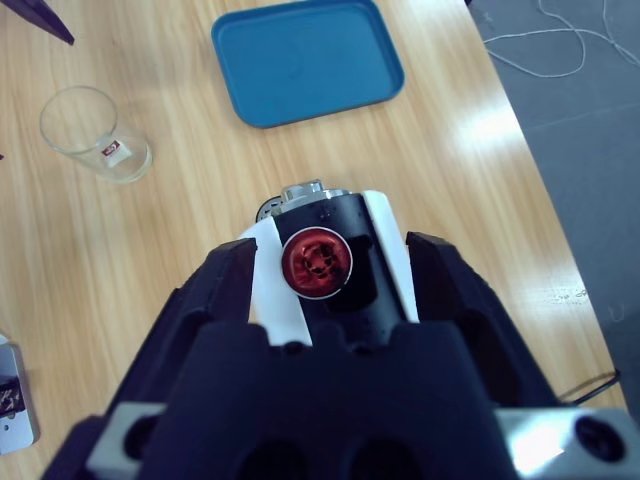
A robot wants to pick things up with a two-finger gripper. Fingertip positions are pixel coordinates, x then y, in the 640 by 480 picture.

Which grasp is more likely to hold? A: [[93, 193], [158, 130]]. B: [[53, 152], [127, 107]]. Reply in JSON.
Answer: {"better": "B", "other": "slips"}

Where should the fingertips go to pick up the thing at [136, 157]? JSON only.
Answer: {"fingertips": [[62, 166], [129, 106]]}

